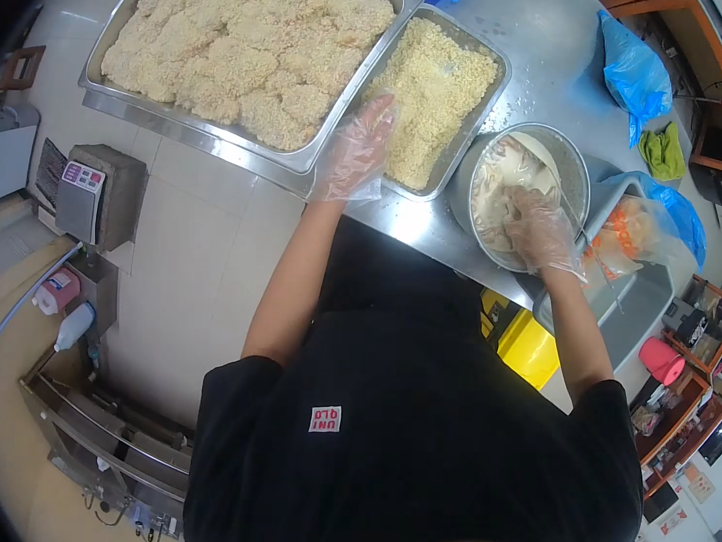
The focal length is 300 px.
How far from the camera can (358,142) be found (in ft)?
1.151

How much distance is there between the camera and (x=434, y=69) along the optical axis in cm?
41.3

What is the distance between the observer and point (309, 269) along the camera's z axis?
1.204 ft

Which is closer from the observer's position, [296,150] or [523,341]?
[296,150]

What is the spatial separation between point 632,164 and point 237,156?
2.913ft

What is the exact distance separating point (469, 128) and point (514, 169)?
10.2 centimetres

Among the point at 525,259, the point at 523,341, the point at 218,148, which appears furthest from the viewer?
the point at 523,341

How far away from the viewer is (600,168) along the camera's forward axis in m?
0.497

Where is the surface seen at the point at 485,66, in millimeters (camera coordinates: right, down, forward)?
(198, -355, 392)

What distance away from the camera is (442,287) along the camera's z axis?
1.609 ft

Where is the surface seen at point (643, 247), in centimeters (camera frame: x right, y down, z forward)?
(58.4, -5.7, 41.6)

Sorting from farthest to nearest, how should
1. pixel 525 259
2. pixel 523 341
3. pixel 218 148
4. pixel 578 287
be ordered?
pixel 523 341 → pixel 218 148 → pixel 525 259 → pixel 578 287

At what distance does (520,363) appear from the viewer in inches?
41.32

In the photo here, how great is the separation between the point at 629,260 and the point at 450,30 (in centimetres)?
57.1

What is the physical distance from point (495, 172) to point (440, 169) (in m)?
0.093

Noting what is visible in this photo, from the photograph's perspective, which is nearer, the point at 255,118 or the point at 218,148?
the point at 255,118

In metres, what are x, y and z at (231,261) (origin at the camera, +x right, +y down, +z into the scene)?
(-0.694, -0.054, 1.487)

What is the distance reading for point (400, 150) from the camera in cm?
46.0

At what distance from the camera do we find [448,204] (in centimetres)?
50.5

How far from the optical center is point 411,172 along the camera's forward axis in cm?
46.8

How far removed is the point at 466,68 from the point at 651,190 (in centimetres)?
45.0

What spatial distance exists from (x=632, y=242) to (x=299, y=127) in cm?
65.2
